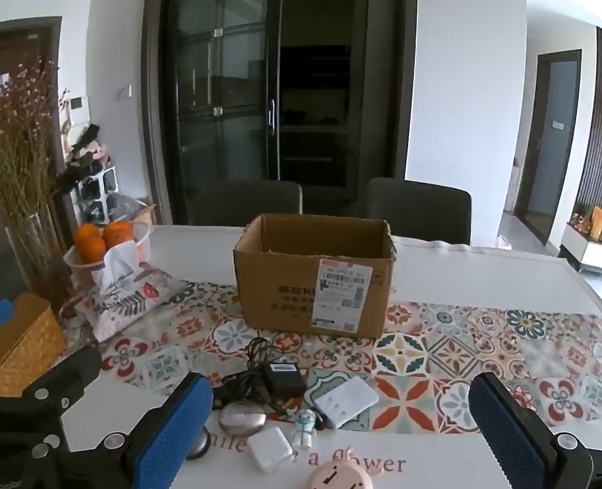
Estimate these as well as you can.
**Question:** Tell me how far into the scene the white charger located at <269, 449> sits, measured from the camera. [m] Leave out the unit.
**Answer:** 0.293

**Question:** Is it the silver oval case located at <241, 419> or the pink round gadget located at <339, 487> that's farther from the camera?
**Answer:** silver oval case

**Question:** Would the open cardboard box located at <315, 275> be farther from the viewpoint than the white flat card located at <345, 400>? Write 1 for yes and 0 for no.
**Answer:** 1

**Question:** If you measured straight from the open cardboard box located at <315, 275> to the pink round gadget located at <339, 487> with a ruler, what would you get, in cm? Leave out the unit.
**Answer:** 28.2

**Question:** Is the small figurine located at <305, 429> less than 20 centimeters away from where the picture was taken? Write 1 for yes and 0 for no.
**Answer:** 0

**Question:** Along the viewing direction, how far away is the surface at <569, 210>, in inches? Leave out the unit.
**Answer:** 81.1

